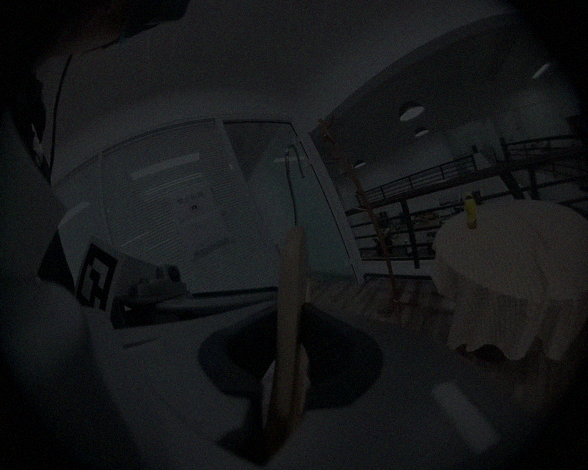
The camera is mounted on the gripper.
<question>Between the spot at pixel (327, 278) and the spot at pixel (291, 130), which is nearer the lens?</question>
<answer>spot at pixel (291, 130)</answer>
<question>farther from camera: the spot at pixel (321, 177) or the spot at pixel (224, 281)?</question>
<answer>spot at pixel (321, 177)</answer>
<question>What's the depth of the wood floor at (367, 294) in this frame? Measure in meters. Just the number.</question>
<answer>1.58</answer>
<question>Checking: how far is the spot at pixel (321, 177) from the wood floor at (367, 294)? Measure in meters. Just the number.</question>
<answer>1.63</answer>
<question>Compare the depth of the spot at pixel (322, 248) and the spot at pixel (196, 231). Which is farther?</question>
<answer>spot at pixel (322, 248)</answer>
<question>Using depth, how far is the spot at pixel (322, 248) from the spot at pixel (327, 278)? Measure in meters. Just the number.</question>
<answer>0.62</answer>
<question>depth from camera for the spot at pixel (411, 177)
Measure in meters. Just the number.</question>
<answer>4.78</answer>
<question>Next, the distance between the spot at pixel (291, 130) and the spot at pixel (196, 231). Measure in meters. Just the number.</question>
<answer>1.72</answer>
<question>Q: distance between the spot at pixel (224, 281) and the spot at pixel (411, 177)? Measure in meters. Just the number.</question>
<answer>7.38</answer>
